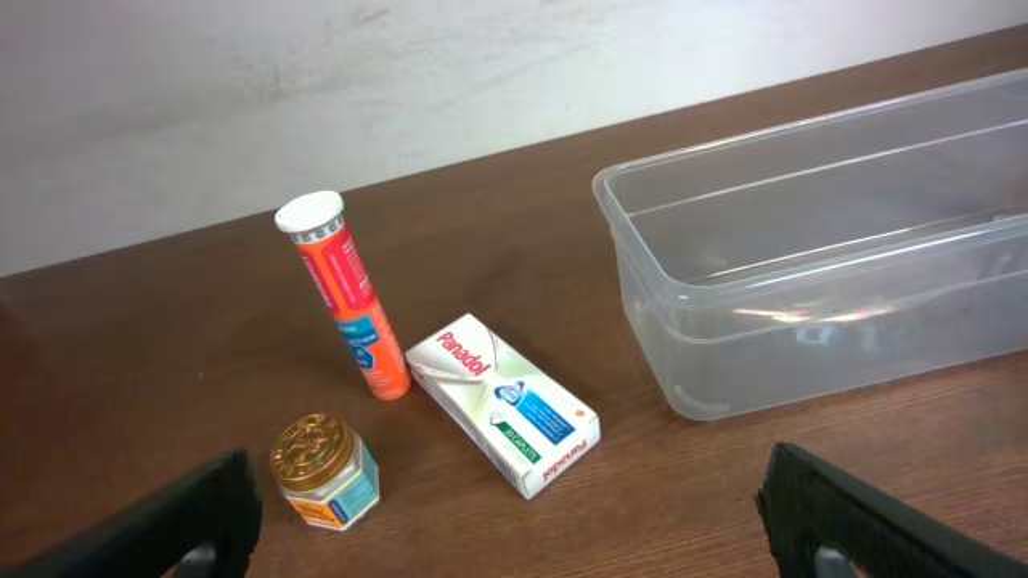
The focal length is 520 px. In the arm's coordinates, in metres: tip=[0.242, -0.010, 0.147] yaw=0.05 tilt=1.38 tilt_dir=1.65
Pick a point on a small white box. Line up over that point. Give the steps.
Small white box: at (530, 424)
Where the gripper would land: below the picture
Gap right in the picture: about -0.015 m
Gap up in the picture: about 0.117 m
Picture right, in the arm's axes = (cos(yaw), sin(yaw)) = (cos(0.05), sin(0.05)) = (0.999, 0.050)
Picture up, in the arm's axes = (-sin(yaw), cos(yaw)) = (-0.050, 0.999)
Move = gap right * picture right + gap up * picture up = -0.015 * (0.999, 0.050) + 0.117 * (-0.050, 0.999) = (-0.021, 0.116) m
Target = tip + move = (0.242, -0.010) + (-0.021, 0.116) = (0.221, 0.106) m
Length of the move = sqrt((-0.021)^2 + 0.116^2) = 0.118 m
Already lined up (within 0.02 m)? 0.118 >= 0.02, so no
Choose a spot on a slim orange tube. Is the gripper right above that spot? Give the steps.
Slim orange tube: at (309, 217)
Where the gripper would land: below the picture
Gap right in the picture: about -0.107 m
Gap up in the picture: about 0.171 m
Picture right, in the arm's axes = (cos(yaw), sin(yaw)) = (cos(0.05), sin(0.05)) = (0.999, 0.050)
Picture up, in the arm's axes = (-sin(yaw), cos(yaw)) = (-0.050, 0.999)
Move = gap right * picture right + gap up * picture up = -0.107 * (0.999, 0.050) + 0.171 * (-0.050, 0.999) = (-0.115, 0.165) m
Target = tip + move = (0.242, -0.010) + (-0.115, 0.165) = (0.127, 0.155) m
Length of the move = sqrt((-0.115)^2 + 0.165^2) = 0.201 m
Lined up (within 0.02 m)? 0.201 >= 0.02, so no
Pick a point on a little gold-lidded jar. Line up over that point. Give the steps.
Little gold-lidded jar: at (323, 464)
Where the gripper would land: below the picture
Gap right in the picture: about -0.111 m
Gap up in the picture: about 0.089 m
Picture right, in the arm's axes = (cos(yaw), sin(yaw)) = (cos(0.05), sin(0.05)) = (0.999, 0.050)
Picture up, in the arm's axes = (-sin(yaw), cos(yaw)) = (-0.050, 0.999)
Move = gap right * picture right + gap up * picture up = -0.111 * (0.999, 0.050) + 0.089 * (-0.050, 0.999) = (-0.115, 0.083) m
Target = tip + move = (0.242, -0.010) + (-0.115, 0.083) = (0.127, 0.073) m
Length of the move = sqrt((-0.115)^2 + 0.083^2) = 0.142 m
Already lined up (within 0.02 m)? 0.142 >= 0.02, so no
